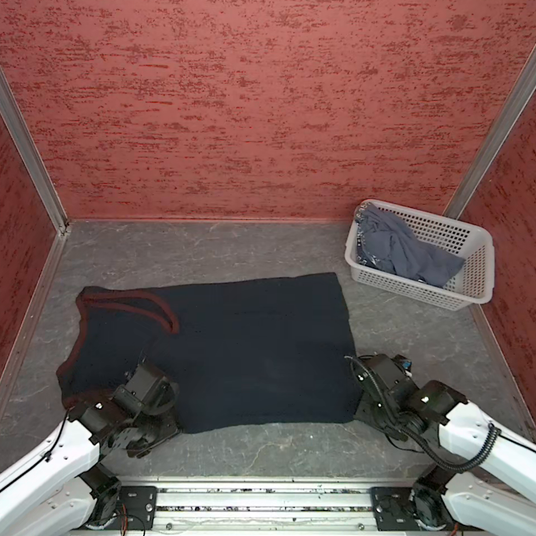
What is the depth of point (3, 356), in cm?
98.4
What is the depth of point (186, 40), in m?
0.856
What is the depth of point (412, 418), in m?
0.589
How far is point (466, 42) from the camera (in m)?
0.871
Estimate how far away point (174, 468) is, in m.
0.799
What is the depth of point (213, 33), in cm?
84.5
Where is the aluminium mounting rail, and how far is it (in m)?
(208, 505), 0.766 m
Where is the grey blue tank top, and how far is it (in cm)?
(382, 242), 103.8 cm
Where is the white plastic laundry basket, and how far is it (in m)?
(399, 252), 1.045 m
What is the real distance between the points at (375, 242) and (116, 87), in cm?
73.8
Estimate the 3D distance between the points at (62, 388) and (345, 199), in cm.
90.7
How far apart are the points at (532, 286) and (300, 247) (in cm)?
56.7
